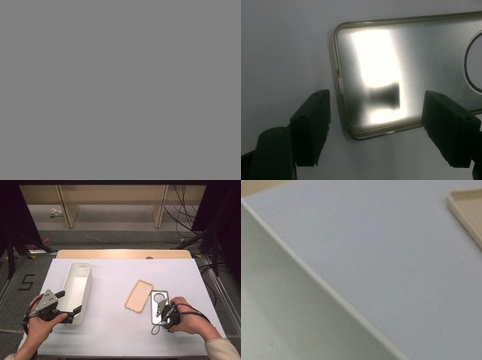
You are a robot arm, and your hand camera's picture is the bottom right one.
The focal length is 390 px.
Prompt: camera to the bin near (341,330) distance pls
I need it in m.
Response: It's roughly 0.172 m from the lens.

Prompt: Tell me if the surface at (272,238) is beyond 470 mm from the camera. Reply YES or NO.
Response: NO

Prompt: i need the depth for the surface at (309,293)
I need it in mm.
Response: 187 mm from the camera.

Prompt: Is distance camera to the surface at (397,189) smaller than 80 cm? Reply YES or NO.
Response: YES

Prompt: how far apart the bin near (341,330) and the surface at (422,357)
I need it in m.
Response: It comes to 0.102 m.

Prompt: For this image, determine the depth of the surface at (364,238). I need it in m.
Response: It's roughly 0.366 m from the lens.

